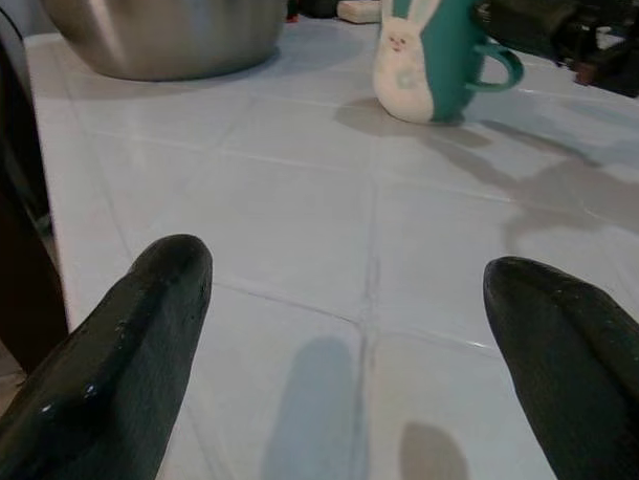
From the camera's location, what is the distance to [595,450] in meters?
0.064

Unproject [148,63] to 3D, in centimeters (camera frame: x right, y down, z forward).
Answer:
(-15.3, -15.8, 37.8)

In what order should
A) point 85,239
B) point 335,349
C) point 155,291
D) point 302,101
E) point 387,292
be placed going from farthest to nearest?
point 302,101 → point 85,239 → point 387,292 → point 335,349 → point 155,291

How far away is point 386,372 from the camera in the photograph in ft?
0.478

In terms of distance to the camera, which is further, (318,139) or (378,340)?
(318,139)

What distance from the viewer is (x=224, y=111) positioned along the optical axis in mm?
334

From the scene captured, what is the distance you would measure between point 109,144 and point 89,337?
10.27 inches

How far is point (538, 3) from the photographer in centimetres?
22.4

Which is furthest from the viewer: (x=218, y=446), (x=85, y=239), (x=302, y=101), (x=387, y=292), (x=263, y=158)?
(x=302, y=101)

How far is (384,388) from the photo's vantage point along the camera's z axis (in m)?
0.141

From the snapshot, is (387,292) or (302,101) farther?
(302,101)

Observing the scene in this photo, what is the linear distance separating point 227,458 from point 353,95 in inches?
12.27

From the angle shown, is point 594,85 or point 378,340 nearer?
point 378,340

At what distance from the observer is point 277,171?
25.7 centimetres

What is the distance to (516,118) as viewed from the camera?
33.3cm

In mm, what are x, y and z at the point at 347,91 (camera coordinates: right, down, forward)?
(24, -131, 375)

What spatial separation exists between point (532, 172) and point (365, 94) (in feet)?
0.537

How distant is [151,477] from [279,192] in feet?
0.588

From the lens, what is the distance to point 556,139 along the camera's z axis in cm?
30.2

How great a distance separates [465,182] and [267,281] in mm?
139

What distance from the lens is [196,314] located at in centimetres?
9.2

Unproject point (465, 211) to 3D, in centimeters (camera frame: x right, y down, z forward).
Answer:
(7.7, -1.5, 22.6)

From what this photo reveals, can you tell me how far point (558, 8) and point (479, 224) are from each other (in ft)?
0.384
